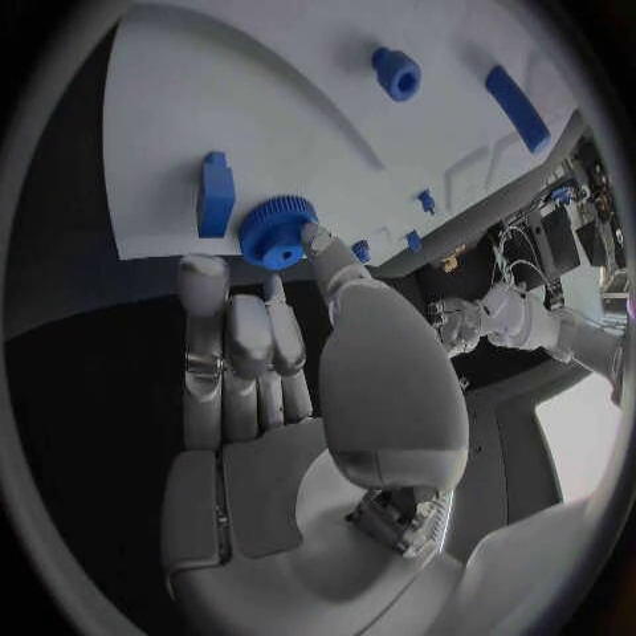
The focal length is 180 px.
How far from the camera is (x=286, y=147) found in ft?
0.244

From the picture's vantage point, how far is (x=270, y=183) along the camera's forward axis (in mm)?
92

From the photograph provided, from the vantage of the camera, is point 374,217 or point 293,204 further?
point 374,217

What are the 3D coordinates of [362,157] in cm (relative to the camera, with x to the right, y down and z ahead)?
(3.2, -8.3, 9.5)

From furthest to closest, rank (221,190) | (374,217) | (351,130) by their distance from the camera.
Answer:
(374,217) → (351,130) → (221,190)

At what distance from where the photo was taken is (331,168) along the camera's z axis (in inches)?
3.84

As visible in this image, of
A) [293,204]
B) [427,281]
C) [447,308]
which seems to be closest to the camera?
[293,204]

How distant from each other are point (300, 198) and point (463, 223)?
0.411 meters

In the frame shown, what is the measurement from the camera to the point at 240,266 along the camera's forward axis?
17.2 cm

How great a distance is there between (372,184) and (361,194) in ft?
0.038

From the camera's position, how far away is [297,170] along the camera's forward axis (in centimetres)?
9.1

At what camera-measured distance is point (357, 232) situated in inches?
7.53

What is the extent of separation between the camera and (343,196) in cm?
12.7

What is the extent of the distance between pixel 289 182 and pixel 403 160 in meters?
0.087

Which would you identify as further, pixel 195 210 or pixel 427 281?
pixel 427 281

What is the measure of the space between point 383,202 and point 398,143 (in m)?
0.062

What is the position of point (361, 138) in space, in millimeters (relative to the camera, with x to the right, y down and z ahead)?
(28, -83, 82)

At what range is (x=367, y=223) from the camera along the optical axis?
178 mm

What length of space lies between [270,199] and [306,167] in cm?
2.8

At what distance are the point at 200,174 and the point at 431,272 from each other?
2.807 metres

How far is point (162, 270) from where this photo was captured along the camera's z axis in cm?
10.9

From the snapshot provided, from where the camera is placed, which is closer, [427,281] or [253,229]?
[253,229]

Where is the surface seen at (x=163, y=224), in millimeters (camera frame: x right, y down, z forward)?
(-85, -43, 77)
